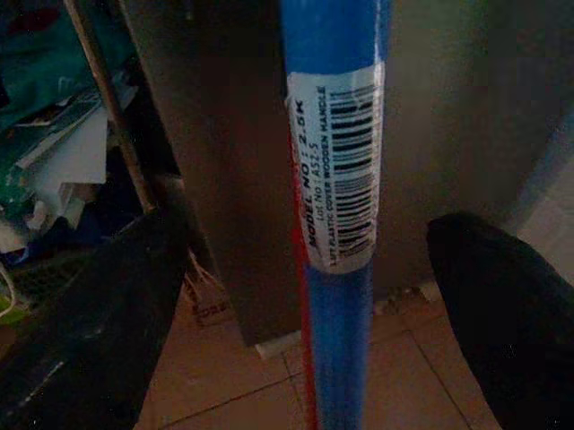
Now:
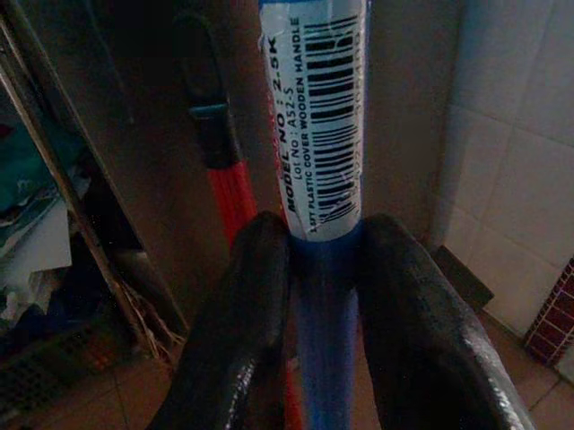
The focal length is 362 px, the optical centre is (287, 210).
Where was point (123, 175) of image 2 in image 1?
[168, 89]
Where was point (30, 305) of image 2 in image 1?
[59, 217]
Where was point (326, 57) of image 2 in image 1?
moved
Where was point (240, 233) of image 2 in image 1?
on the gripper
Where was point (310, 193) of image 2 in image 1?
moved
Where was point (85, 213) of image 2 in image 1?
[126, 128]
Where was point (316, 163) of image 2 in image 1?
moved
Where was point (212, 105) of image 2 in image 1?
moved
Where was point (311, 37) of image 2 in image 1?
moved
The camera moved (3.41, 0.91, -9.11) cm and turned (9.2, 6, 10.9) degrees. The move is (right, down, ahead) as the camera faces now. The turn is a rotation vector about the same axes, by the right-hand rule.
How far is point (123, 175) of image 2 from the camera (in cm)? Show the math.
Same point in image 1: (168, 89)
Lens distortion: small
With the camera's turn undone = (168, 89) rotated by (-9.2, -6, -10.9) degrees = (114, 175)
Disparity in x = 114 − 123 = -9 px, too small to triangulate
Depth by eye ≈ 40.6 cm
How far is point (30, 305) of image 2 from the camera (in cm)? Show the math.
Same point in image 1: (59, 217)
Lens distortion: small
With the camera's turn undone = (59, 217) rotated by (-9.2, -6, -10.9) degrees = (7, 330)
Disparity in y = 330 − 305 = 25 px
Pixels from centre = 330 − 210 = 120 px
Depth = (focal length × move down − pixels from centre × move ahead) / disparity = (362 × 0.91 − 120 × (-9.11)) / 25 = (329.42 − (-1093.2)) / 25 = 1422.62 / 25 = 56.9 cm
